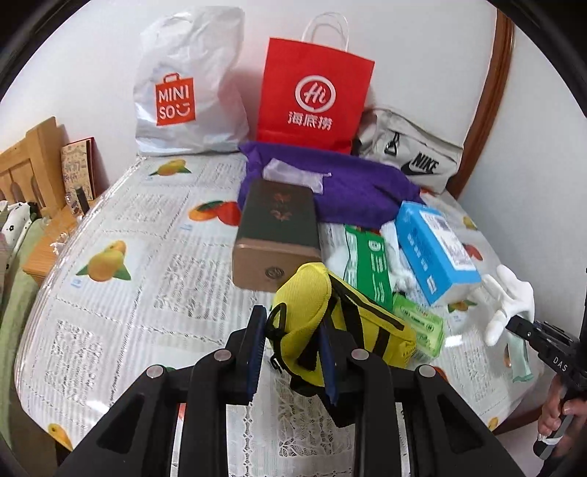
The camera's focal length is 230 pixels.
3D dist the fruit-print table cover at <128, 257> to the red paper bag at <312, 92>:
0.45m
3D dist the white Miniso bag at <187, 95> to the grey Nike bag at <411, 154>:
0.52m
3D dist the blue box at <437, 246> to the spot at <306, 201>:
0.18m
3D dist the green packet at <367, 264> to the spot at <416, 272>:
0.11m
3D dist the purple cloth at <349, 187> to the yellow pouch at <305, 294>:
0.36m
3D dist the spot at <293, 97> to the spot at <215, 165>:
0.22m
estimated 3D distance, the spot at <209, 332> to the spot at <375, 96>:
0.67m
camera-to-blue box at <437, 246> distance:
0.26m
